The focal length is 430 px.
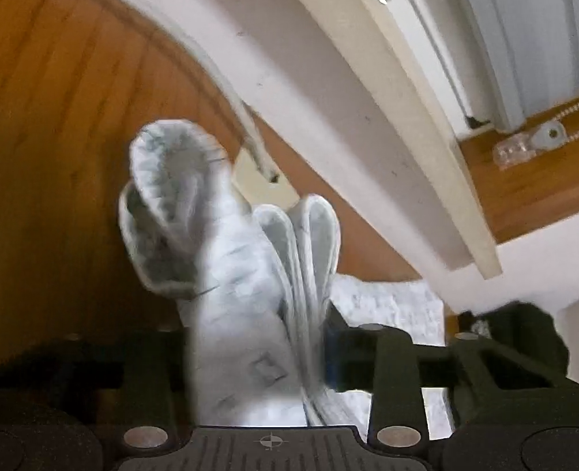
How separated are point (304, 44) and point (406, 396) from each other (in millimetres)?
225

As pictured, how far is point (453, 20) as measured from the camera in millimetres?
320

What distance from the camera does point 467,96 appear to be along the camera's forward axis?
16.00 inches

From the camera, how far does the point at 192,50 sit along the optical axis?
227 millimetres

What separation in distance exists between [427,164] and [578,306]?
0.863 m

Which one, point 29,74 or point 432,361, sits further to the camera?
point 29,74

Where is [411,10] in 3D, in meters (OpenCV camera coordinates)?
(0.104, -0.185, 0.312)

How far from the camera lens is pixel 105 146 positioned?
0.533 ft

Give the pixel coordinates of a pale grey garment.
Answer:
[240,290]

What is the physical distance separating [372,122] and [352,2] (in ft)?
0.452

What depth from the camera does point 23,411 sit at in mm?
61

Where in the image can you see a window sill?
(349, 13)

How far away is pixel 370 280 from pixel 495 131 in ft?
0.764

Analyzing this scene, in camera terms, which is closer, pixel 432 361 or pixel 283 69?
pixel 432 361

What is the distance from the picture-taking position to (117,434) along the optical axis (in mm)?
62

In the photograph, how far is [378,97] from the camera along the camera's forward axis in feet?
0.764

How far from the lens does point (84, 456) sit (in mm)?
55

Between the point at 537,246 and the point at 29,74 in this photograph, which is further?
the point at 537,246

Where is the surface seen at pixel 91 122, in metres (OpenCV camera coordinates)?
(-0.081, -0.046, 0.159)
